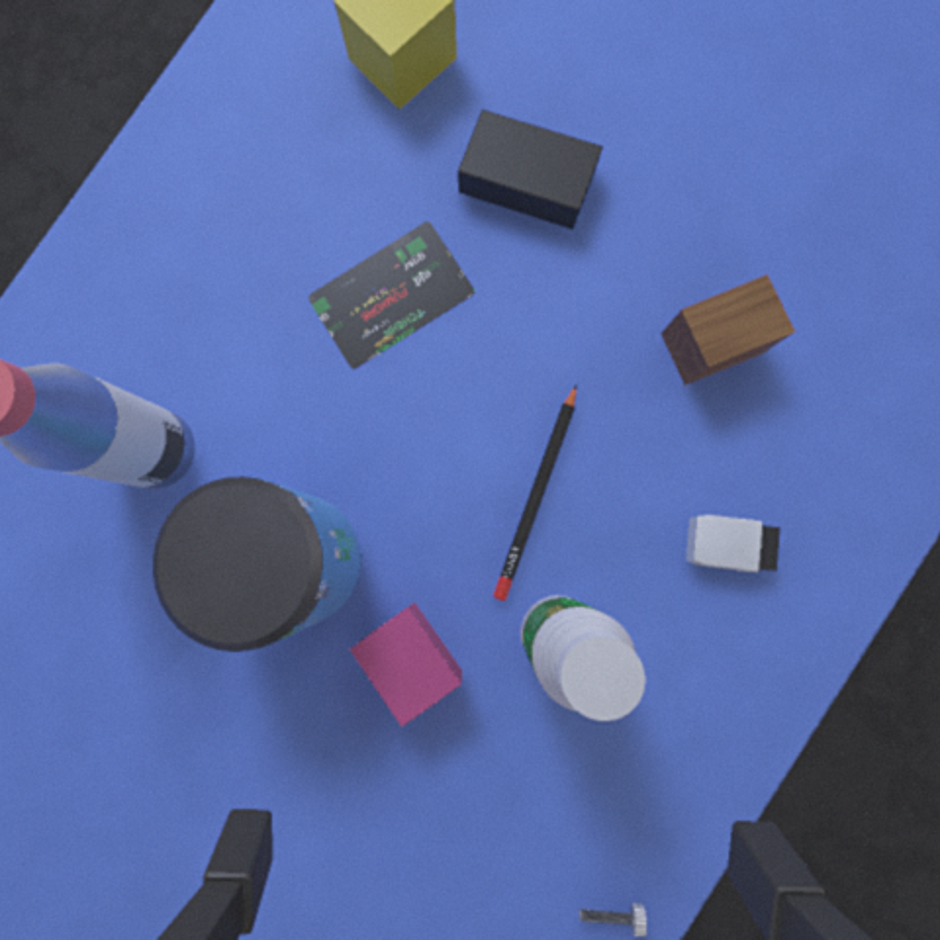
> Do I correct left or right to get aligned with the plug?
right
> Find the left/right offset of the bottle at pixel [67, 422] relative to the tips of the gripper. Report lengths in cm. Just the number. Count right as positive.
-16.6
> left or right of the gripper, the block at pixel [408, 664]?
left
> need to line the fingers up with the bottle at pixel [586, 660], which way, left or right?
right
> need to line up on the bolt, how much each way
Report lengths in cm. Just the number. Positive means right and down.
[+9.1, +18.4]
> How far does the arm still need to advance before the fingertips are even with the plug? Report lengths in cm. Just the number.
22.6
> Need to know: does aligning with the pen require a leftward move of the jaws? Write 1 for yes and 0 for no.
0
